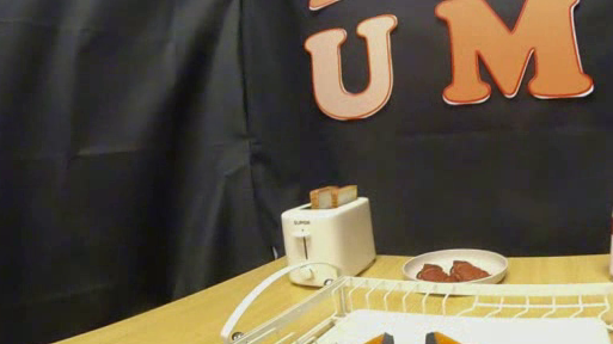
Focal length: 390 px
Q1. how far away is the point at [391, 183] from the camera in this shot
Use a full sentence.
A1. In camera coordinates, the point at [391, 183] has a depth of 984 millimetres.

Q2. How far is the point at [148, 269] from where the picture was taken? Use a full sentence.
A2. Along the camera's viewing axis, the point at [148, 269] is 984 millimetres out.

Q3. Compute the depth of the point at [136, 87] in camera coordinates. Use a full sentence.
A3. The z-distance from the camera to the point at [136, 87] is 1001 millimetres.

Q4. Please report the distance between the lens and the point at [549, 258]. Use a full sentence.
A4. Seen from the camera, the point at [549, 258] lies at a depth of 652 millimetres.

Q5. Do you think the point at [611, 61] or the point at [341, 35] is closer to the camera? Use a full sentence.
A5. Between the point at [611, 61] and the point at [341, 35], the one more in the foreground is the point at [611, 61].

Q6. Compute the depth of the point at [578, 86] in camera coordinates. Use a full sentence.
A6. The point at [578, 86] sits 670 millimetres from the camera.

